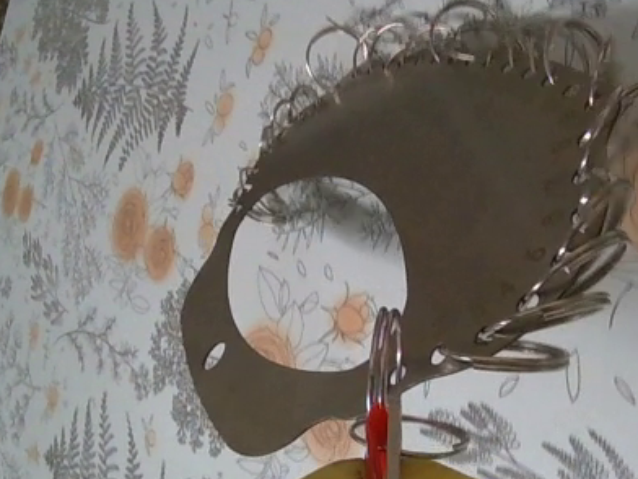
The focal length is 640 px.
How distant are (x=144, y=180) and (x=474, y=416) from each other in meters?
0.238

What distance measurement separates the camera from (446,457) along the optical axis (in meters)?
0.182

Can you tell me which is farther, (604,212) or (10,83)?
(10,83)

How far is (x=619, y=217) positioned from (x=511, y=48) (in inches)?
2.51

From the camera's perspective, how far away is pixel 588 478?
5.98 inches

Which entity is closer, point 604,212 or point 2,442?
point 604,212

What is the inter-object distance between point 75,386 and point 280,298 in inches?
7.65

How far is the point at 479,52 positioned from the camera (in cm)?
18.9

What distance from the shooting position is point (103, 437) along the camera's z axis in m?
0.349

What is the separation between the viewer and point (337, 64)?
9.69 inches

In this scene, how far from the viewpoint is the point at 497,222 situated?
0.151 m

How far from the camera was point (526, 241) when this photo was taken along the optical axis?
14.4 centimetres

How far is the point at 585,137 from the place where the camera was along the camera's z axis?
153 millimetres

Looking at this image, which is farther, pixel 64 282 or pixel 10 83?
pixel 10 83

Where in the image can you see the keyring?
[484, 171]

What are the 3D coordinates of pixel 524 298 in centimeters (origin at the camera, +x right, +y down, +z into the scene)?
(4.6, 1.3, 13.8)

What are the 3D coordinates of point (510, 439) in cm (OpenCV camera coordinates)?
(5.3, 5.5, 17.0)

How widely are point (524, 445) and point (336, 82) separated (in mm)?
148

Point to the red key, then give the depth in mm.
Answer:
[378, 440], 87 mm
